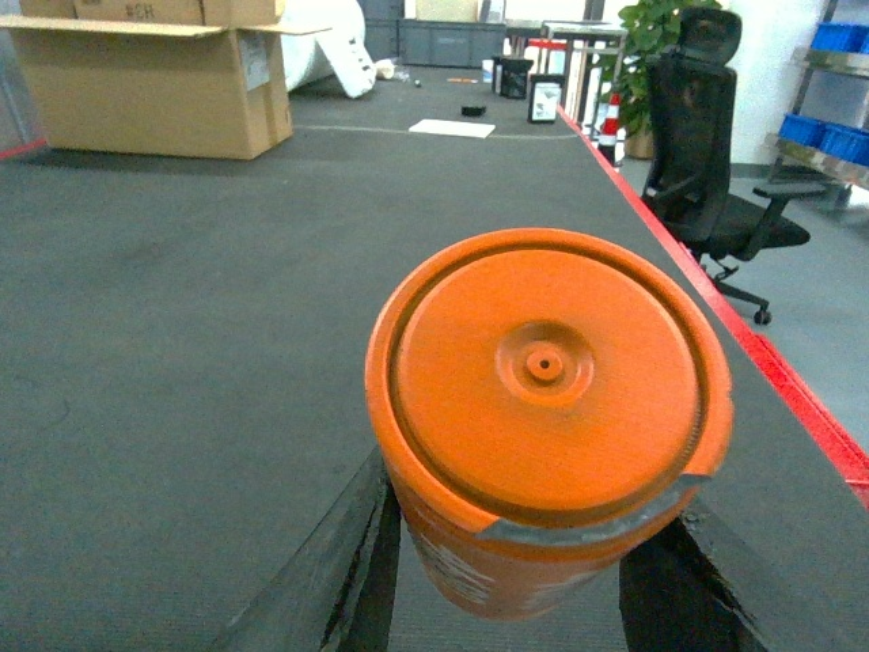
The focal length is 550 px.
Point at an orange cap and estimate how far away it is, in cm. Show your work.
Pixel: (547, 379)
Edges: (367, 385), (726, 370)
Size in pixels = √((726 − 367)² + (385 − 370)²) = 359 px
Physical size ≈ 4.3 cm
Distance from the camera = focal length × physical size ÷ size in pixels = 550 × 4.3 ÷ 359 = 6.6 cm
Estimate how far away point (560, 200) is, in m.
1.009
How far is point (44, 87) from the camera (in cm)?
110.1
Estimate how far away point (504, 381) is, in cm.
6.5
